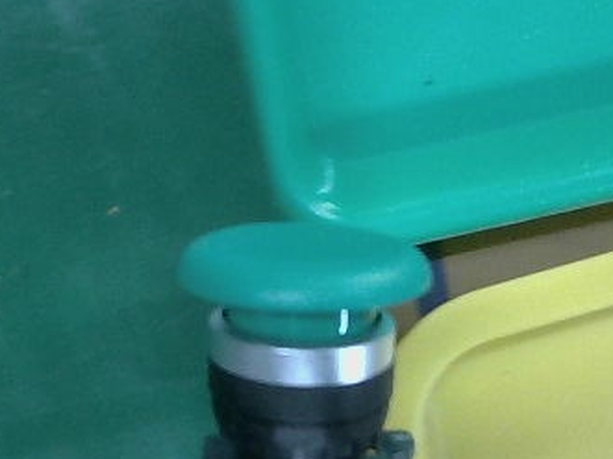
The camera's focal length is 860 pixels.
Q: Please, the length of the green-capped button?
A: approximately 0.039 m
